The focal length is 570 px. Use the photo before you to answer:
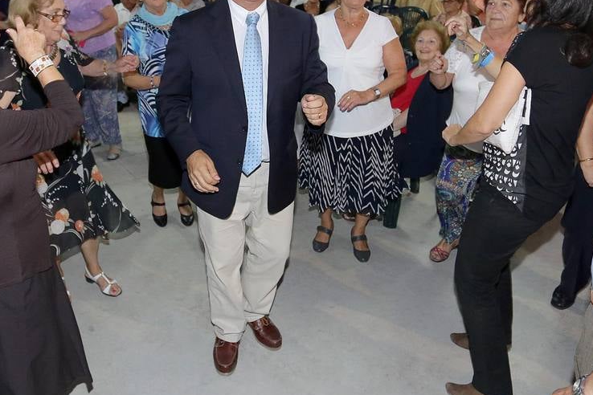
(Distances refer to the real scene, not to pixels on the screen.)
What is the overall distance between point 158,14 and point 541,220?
8.25 ft

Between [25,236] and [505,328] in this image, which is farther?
[505,328]

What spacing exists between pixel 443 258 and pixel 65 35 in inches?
99.8

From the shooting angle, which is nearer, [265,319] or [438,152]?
[265,319]

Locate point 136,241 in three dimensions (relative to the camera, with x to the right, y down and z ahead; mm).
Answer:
(-1070, 291, 3750)

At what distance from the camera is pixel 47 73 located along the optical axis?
179 cm

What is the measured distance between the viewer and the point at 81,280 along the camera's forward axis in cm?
332

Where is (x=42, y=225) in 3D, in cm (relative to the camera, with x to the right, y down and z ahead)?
(-89, 10, 193)

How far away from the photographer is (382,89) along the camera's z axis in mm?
3160

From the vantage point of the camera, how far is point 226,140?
7.65 ft

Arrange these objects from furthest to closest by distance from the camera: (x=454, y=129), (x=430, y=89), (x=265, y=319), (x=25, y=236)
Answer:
(x=430, y=89), (x=265, y=319), (x=454, y=129), (x=25, y=236)

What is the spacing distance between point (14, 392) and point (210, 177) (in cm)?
104

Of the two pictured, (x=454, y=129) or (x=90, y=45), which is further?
(x=90, y=45)

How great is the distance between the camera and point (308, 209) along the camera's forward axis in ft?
14.0

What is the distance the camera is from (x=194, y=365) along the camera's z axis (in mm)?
2773

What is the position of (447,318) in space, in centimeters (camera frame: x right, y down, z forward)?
(76, 61, 320)

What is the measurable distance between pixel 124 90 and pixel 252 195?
400 centimetres

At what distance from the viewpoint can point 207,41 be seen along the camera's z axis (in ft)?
7.39

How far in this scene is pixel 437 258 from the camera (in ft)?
12.1

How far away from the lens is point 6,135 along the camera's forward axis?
62.3 inches

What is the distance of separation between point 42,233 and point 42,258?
0.29 ft

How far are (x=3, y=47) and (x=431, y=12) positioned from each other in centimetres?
492

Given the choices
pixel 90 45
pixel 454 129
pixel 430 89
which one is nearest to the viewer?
pixel 454 129
